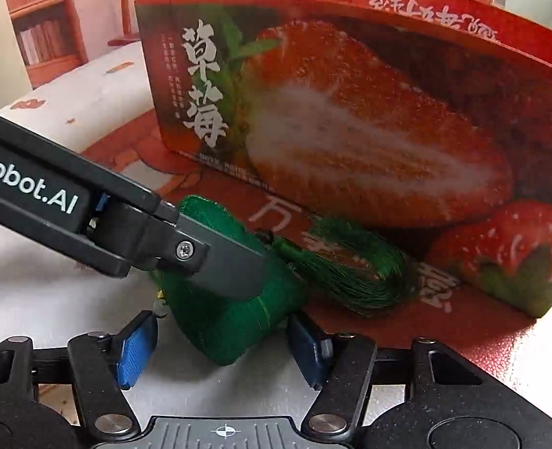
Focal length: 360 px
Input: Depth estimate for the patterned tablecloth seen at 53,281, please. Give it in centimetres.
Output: 18.6
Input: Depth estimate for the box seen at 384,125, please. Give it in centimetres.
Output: 16.7
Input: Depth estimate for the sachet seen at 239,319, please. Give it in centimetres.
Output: 14.1
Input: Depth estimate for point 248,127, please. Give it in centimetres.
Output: 21.9
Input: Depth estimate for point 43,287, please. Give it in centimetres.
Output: 18.2
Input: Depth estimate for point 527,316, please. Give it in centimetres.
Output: 17.3
